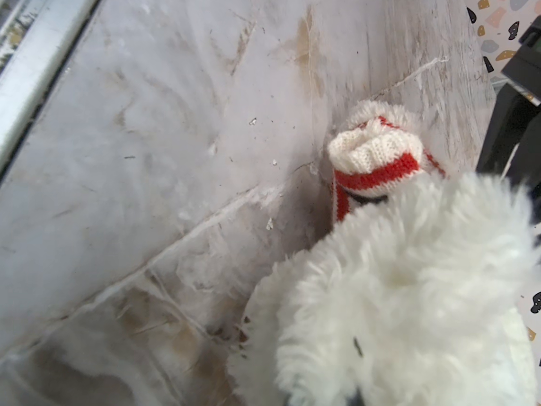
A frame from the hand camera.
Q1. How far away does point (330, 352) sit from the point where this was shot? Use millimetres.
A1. approx. 74 mm

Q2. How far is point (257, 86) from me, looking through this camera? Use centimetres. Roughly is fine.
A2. approx. 18 cm

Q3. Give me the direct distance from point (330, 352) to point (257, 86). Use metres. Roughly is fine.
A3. approx. 0.15 m

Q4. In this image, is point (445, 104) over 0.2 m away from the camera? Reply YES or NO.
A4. YES

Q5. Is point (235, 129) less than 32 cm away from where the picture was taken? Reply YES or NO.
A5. YES

